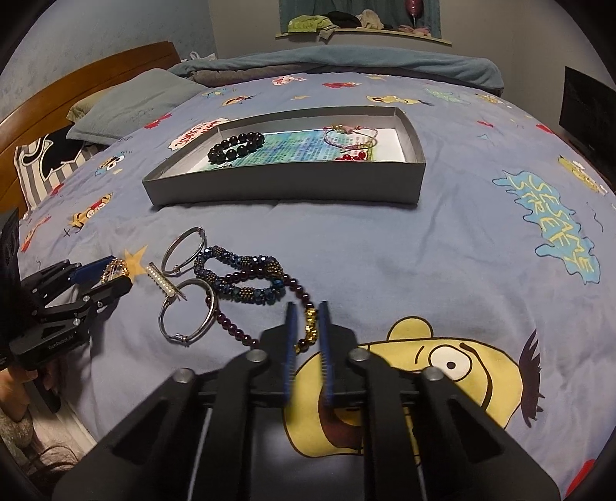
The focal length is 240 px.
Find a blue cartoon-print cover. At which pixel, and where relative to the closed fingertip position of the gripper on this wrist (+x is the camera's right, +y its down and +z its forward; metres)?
(462, 250), offset (0.104, -0.038, 0.004)

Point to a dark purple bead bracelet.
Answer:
(310, 328)

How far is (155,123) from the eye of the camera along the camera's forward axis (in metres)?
0.607

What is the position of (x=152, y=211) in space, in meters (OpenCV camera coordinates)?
(-0.187, -0.050, 0.244)

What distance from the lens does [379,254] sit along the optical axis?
0.142 metres

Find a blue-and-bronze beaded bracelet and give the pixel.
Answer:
(242,276)

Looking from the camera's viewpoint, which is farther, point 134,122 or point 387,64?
point 387,64

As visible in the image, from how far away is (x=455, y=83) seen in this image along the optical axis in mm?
717

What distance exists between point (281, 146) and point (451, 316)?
0.279 m

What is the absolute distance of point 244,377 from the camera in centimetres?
6.8

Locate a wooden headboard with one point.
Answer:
[77, 84]

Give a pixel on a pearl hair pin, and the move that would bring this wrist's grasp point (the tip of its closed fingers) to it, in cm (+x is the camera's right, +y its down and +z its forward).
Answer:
(163, 284), offset (-10.7, -1.3, 2.4)

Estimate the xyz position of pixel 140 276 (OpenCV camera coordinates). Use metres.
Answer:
(-0.144, 0.021, 0.170)

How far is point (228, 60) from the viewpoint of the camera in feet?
3.124

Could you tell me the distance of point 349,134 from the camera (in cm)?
29.1

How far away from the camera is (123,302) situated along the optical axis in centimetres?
15.5

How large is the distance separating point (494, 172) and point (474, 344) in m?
0.220

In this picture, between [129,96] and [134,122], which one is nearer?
[134,122]

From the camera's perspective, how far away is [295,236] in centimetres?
16.5

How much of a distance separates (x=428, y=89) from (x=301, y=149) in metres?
0.642

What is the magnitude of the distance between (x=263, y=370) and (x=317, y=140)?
28.8cm

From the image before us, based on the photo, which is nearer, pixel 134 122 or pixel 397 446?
pixel 397 446
